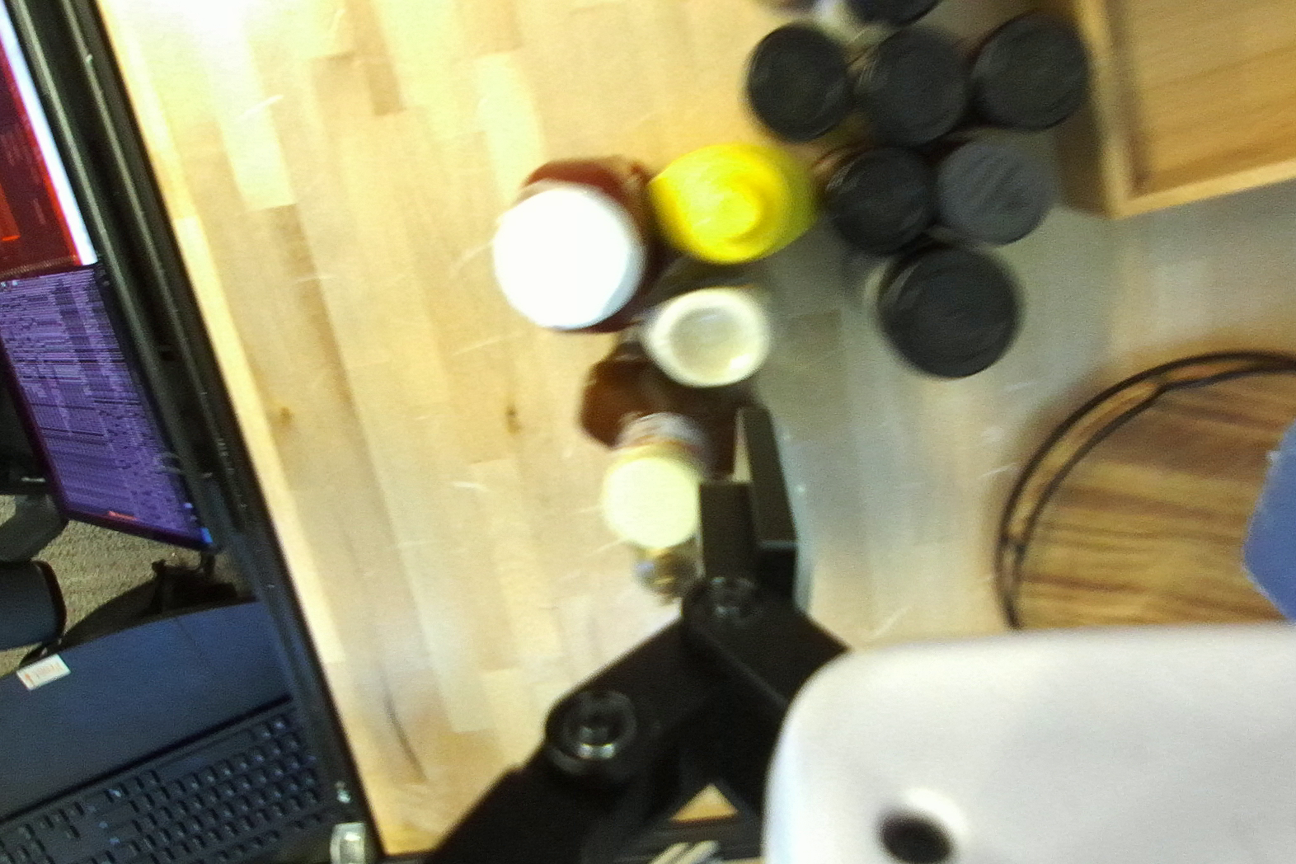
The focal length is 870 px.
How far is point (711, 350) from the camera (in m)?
0.35
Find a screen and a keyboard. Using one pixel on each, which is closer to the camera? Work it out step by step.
Screen: pixel (91, 397), depth ~ 53.0 cm
Keyboard: pixel (148, 800), depth ~ 84.0 cm
Depths: 53.0 < 84.0
Closer to the camera: screen
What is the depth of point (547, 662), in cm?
55.6
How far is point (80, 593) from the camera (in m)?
1.43
